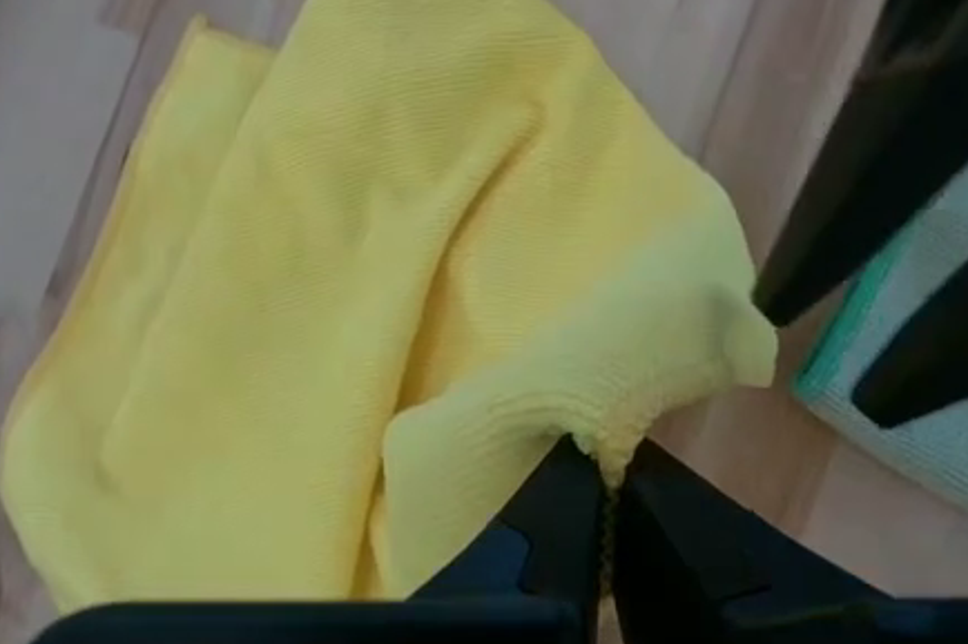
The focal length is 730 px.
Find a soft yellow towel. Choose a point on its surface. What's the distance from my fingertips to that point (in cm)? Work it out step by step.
Where the fingertips would meet: pixel (595, 458), depth ≈ 11.0 cm
Soft yellow towel: pixel (393, 304), depth ≈ 25.4 cm
Ahead = object depth - fingertip depth = 25.4 - 11.0 = 14.4 cm
Right of the fingertips ≈ -5.8 cm
Down from the fingertips ≈ -2.9 cm
Distance = sqrt(ahead^2 + right^2 + down^2) = sqrt(14.4^2 + (-5.8)^2 + (-2.9)^2) = 15.8 cm
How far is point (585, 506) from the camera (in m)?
0.08
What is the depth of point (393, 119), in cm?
26.2
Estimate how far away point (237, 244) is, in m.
0.27
